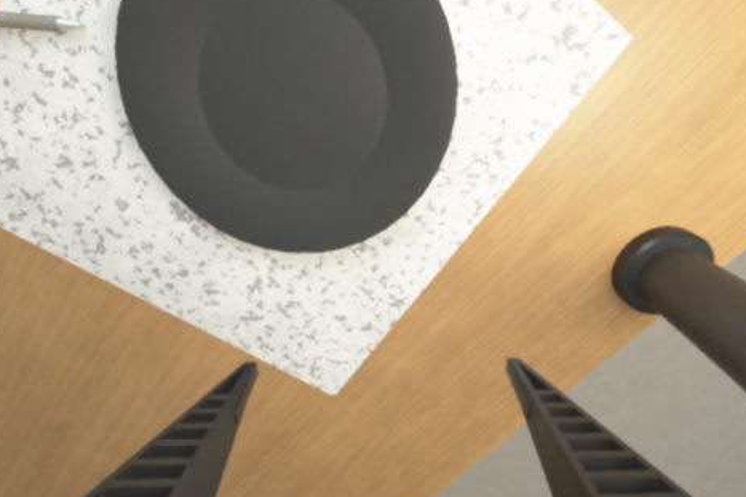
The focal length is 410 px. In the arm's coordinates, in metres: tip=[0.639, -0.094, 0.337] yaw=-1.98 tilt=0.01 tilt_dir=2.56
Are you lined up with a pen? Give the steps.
Pen: at (7, 19)
Going straight down, the gripper lands at: (380, 193)
Offset right in the image ≈ -0.278 m
Offset up in the image ≈ 0.135 m
Image right, in the arm's axes = (cos(yaw), sin(yaw)) = (cos(-1.98), sin(-1.98)) = (-0.398, -0.917)
Image up, in the arm's axes = (-sin(yaw), cos(yaw)) = (0.917, -0.398)
Move = offset right × image right + offset up × image up = -0.278 × (-0.398, -0.917) + 0.135 × (0.917, -0.398) = (0.234, 0.201) m
New position = tip + move = (0.639, -0.094) + (0.234, 0.201) = (0.873, 0.107) m
Distance to move = √(0.234² + 0.201²) = 0.308 m
Lined up (within 0.02 m)? 0.308 ≥ 0.02, so no
